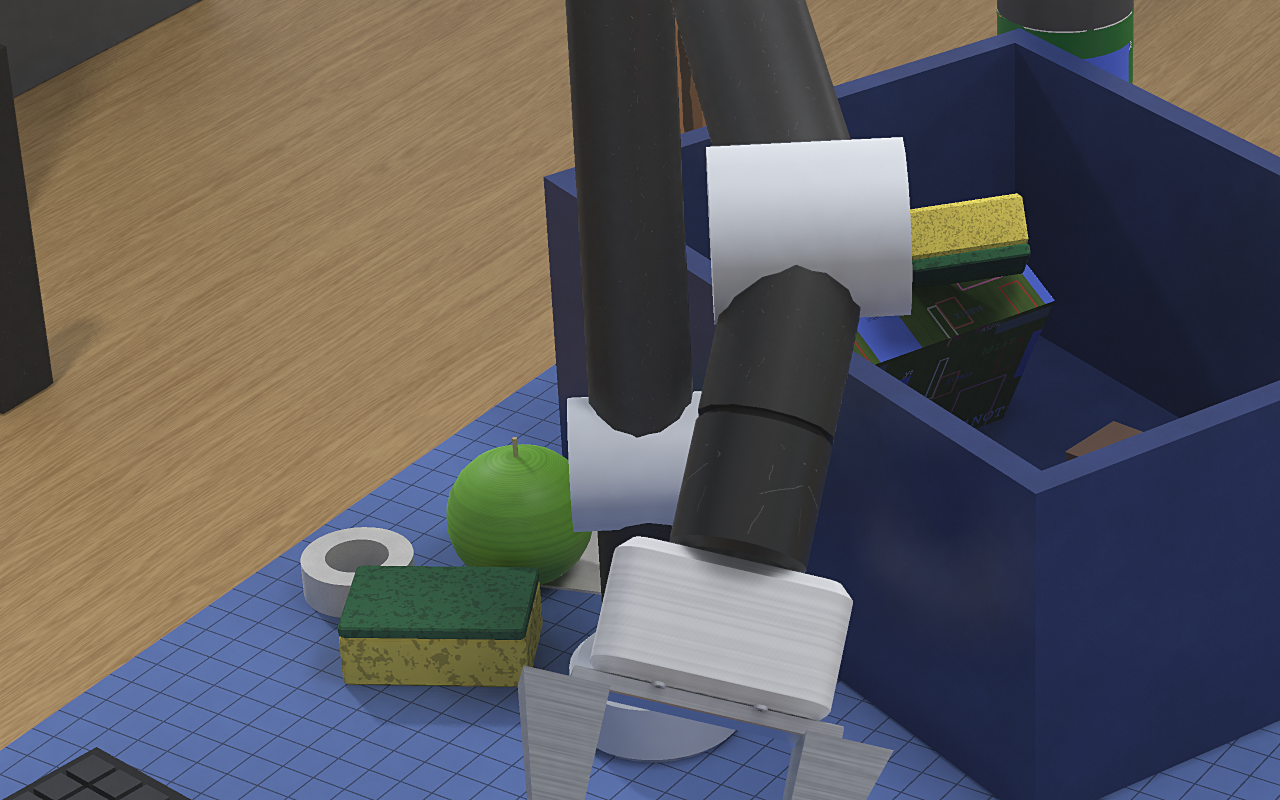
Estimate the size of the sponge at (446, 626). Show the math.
True span ≈ 9.8 cm
Opposite edges: (338, 625), (541, 627)
Apparent span = √((541 - 338)² + (627 - 625)²) = 203 px
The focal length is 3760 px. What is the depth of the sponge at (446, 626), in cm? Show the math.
Depth = focal length · true span / apparent span = 3760 · 9.8 / 203 = 181.5 cm
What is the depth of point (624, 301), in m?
1.644
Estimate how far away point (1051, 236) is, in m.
2.028
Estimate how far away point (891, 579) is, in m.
1.707
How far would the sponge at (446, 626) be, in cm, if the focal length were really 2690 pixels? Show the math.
Depth = focal length · true span / apparent span = 2690 · 9.8 / 203 = 129.9 cm
